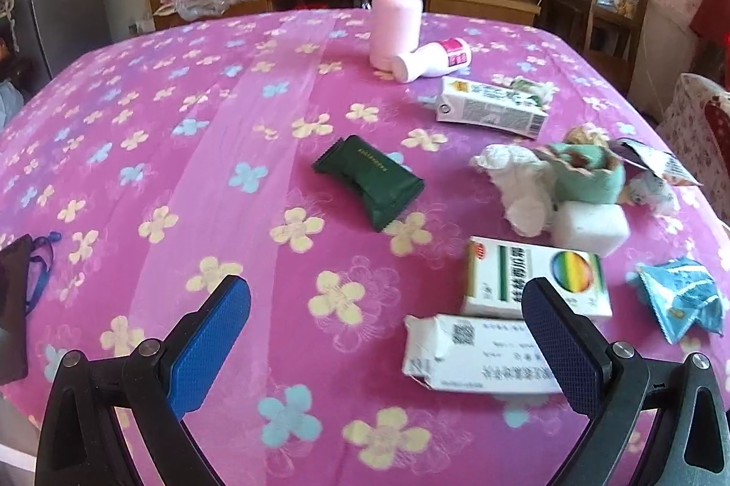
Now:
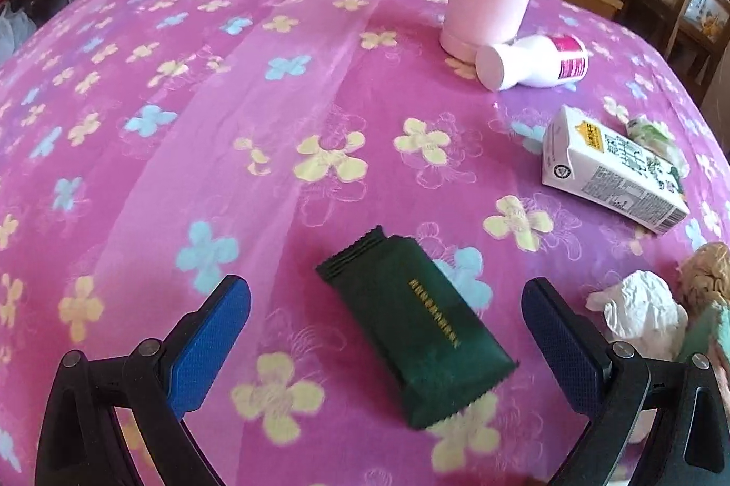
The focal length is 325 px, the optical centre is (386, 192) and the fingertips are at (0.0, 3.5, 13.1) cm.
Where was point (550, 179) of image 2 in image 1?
[440, 116]
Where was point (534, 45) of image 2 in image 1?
[427, 49]
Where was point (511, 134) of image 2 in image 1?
[417, 102]
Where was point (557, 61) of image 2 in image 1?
[445, 57]
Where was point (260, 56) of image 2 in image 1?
[255, 85]
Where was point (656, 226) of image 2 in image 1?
[527, 131]
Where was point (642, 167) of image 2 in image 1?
[501, 96]
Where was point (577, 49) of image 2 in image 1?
[459, 46]
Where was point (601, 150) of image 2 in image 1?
[467, 91]
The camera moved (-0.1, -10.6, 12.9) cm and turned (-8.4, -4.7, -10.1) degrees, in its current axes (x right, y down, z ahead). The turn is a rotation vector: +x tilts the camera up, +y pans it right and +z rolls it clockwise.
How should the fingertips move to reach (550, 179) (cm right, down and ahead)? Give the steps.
Same point in image 1: (440, 116)
Lens distortion: large, but it mostly cancels out here
Without the rotation = (440, 116) rotated by (8.4, 4.7, 10.1) degrees = (489, 76)
Shift in y = 76 − 179 = -103 px
Pixels from centre = 76 − 192 = -116 px
Depth = (focal length × move down − pixels from centre × move ahead) ÷ shift = (325 × (-10.6) − (-116) × 12.9) ÷ (-103) = (-3445 − (-1496.4)) ÷ (-103) = -1948.6 ÷ (-103) = 18.9 cm
Right of the camera ≈ 10.6 cm
Down from the camera ≈ -0.8 cm
Offset = (right, down, depth) − fingertips = (10.6, -0.8, 18.9) − (0.0, 3.5, 13.1) = (10.6, -4.3, 5.8) cm
Between the fingers? no
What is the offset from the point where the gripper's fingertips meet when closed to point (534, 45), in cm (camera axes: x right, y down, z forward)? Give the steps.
Same point in image 1: (427, 49)
Lens distortion: too large to triangulate
Depth ≈ 23.0 cm
Right of the camera ≈ 12.3 cm
Down from the camera ≈ -12.2 cm
Offset = (right, down, depth) − fingertips = (12.3, -12.2, 23.0) − (0.0, 3.5, 13.1) = (12.3, -15.7, 9.9) cm
Between the fingers? no
